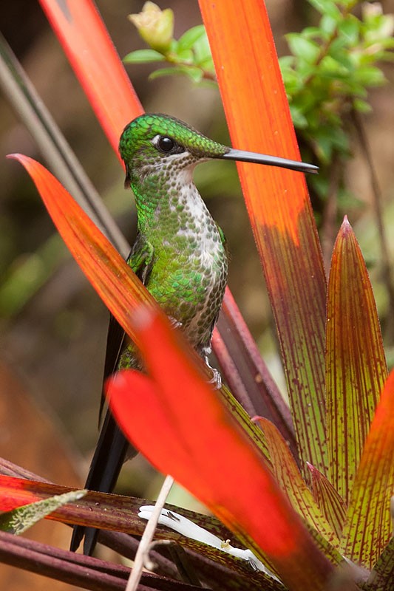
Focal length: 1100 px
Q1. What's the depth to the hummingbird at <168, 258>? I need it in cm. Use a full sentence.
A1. In camera coordinates, the hummingbird at <168, 258> has a depth of 31.9 cm.

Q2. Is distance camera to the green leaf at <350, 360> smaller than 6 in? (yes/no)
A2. No

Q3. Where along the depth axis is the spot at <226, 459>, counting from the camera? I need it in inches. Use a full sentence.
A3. The spot at <226, 459> sits 8.7 in from the camera.

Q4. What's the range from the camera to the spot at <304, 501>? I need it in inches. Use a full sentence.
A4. In this image, the depth of the spot at <304, 501> is roughly 10.9 in.

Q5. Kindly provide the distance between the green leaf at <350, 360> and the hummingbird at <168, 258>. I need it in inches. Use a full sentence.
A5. The green leaf at <350, 360> and the hummingbird at <168, 258> are 2.4 in apart.

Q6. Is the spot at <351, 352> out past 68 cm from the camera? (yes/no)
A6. No

